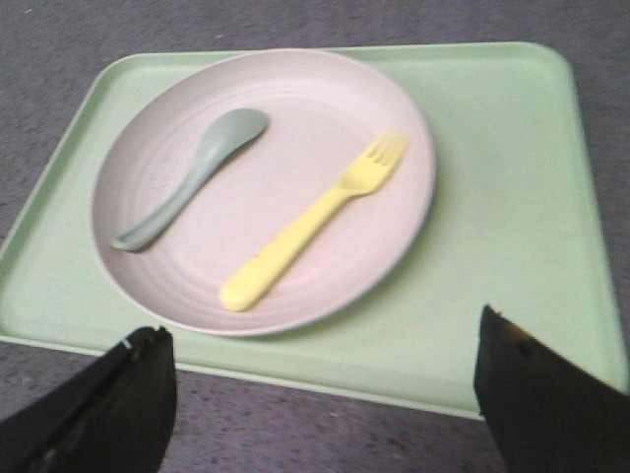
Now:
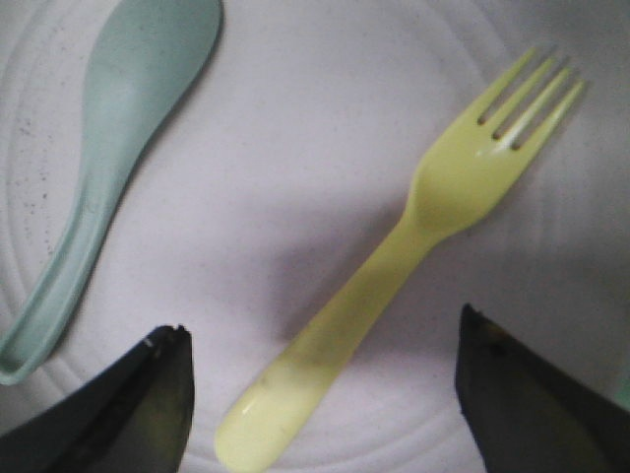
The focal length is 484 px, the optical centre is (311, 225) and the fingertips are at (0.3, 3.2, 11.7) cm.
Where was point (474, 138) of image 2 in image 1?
[365, 162]
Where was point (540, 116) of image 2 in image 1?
[392, 152]
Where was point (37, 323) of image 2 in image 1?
[141, 230]
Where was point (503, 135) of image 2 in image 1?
[378, 161]
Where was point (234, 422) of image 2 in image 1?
[235, 278]
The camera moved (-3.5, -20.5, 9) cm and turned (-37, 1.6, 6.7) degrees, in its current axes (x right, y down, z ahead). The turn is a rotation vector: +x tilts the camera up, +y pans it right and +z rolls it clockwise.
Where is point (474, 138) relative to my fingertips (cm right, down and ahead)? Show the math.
In image 1: (365, 162)
Lens distortion: small
Without the rotation = (365, 162) rotated by (37, -1.6, -6.7) degrees = (335, -256)
Parallax in y = -256 - 138 = -394 px
Pixels from centre = -256 - 225 = -481 px
Depth = (focal length * move down - pixels from centre * move ahead) / parallax = (484 * (-20.5) - (-481) * 9) / (-394) = (-9922 - (-4329)) / (-394) = -5593 / (-394) = 14.2 cm
Right of the camera = (x - centre x) * depth / focal length = (474 - 311) * 14.2 / 484 = 4.8 cm
Down from the camera = (y - centre y) * depth / focal length = (138 - 225) * 14.2 / 484 = -2.6 cm
From the fingertips = (right, down, depth) - fingertips = (4.8, -2.6, 14.2) - (0.3, 3.2, 11.7) = (4.5, -5.8, 2.5) cm
Between the fingers? no
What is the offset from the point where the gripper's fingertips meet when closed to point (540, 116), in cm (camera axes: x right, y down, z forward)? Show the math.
In image 1: (392, 152)
Lens distortion: small
Without the rotation = (392, 152) rotated by (37, -1.6, -6.7) degrees = (372, -281)
Parallax in y = -281 - 116 = -397 px
Pixels from centre = -281 - 225 = -506 px
Depth = (focal length * move down - pixels from centre * move ahead) / parallax = (484 * (-20.5) - (-506) * 9) / (-397) = (-9922 - (-4554)) / (-397) = -5368 / (-397) = 13.5 cm
Right of the camera = (x - centre x) * depth / focal length = (540 - 311) * 13.5 / 484 = 6.4 cm
Down from the camera = (y - centre y) * depth / focal length = (116 - 225) * 13.5 / 484 = -3.0 cm
From the fingertips = (right, down, depth) - fingertips = (6.4, -3.0, 13.5) - (0.3, 3.2, 11.7) = (6.1, -6.2, 1.8) cm
Between the fingers? no
